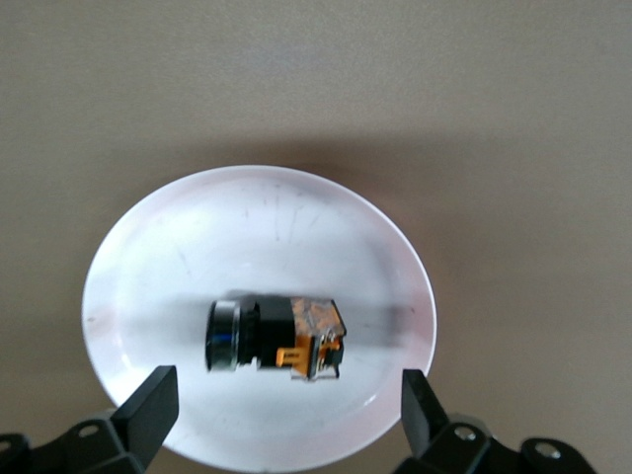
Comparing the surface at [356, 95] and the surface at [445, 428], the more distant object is the surface at [356, 95].
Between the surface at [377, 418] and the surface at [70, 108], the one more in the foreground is the surface at [70, 108].
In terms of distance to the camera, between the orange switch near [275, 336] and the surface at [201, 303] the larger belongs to the surface at [201, 303].
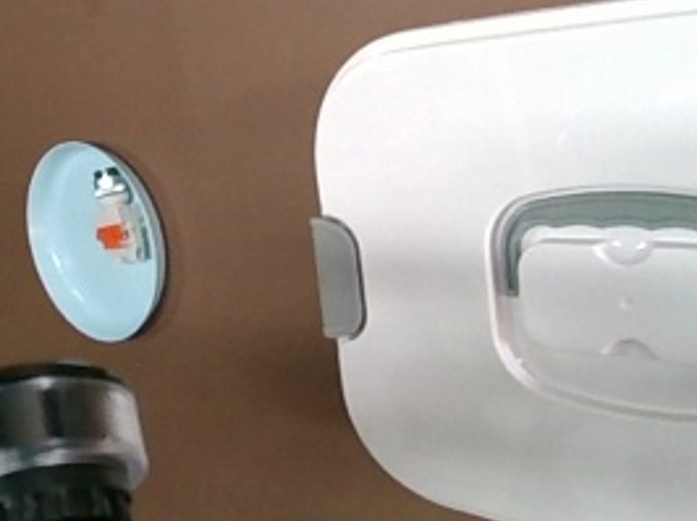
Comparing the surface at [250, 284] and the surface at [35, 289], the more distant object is the surface at [35, 289].
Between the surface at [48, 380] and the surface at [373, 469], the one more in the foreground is the surface at [48, 380].
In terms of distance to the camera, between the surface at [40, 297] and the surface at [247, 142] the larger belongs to the surface at [40, 297].
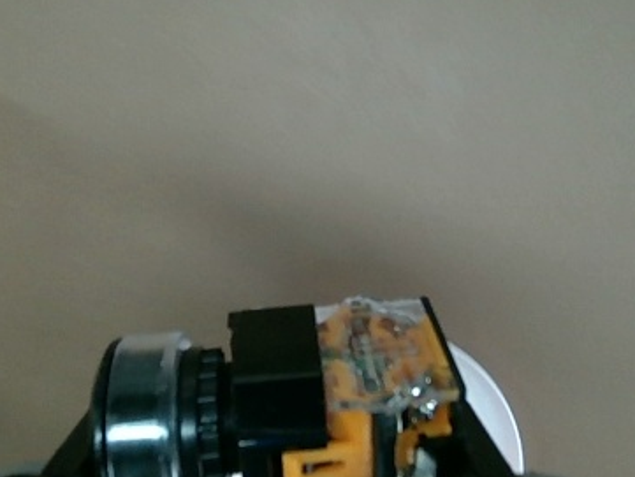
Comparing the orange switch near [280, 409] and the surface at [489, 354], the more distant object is the surface at [489, 354].
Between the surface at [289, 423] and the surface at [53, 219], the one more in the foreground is the surface at [289, 423].
